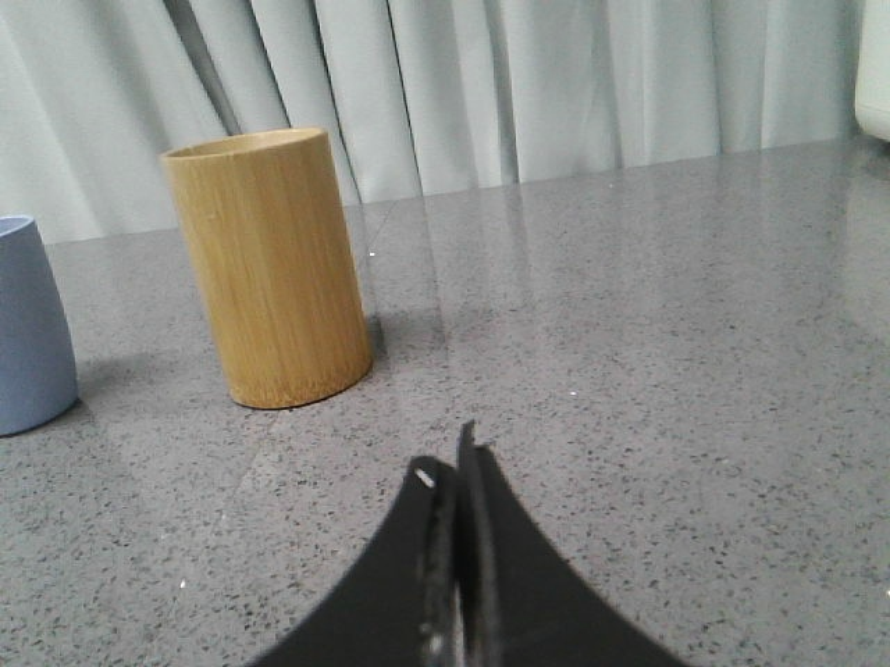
Work out whether the matte light-blue tapered cup or the tall tan bamboo cylinder holder is the more distant one. The matte light-blue tapered cup.
The tall tan bamboo cylinder holder: how long? [inches] 5.9 inches.
Check whether the width of the tall tan bamboo cylinder holder is under 1 inch. Return a boolean. False
